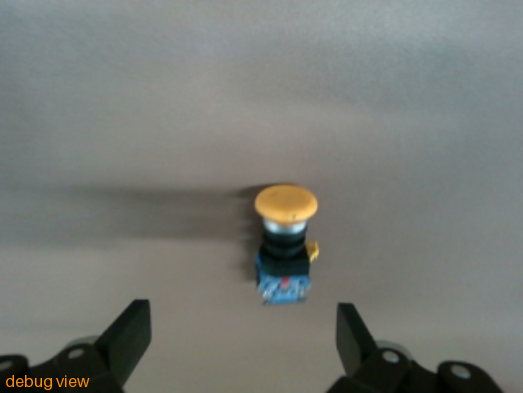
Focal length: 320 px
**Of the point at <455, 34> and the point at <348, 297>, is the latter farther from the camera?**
Yes

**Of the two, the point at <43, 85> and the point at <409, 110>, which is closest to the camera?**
The point at <43, 85>

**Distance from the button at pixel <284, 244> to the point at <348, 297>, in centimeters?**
Approximately 10.5 cm

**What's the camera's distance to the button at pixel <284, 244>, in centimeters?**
Approximately 20.5 cm

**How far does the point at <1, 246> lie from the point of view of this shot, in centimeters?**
Approximately 21.8 cm

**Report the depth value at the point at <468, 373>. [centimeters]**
Approximately 9.3 cm

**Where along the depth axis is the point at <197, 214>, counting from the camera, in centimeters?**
Approximately 22.1 cm

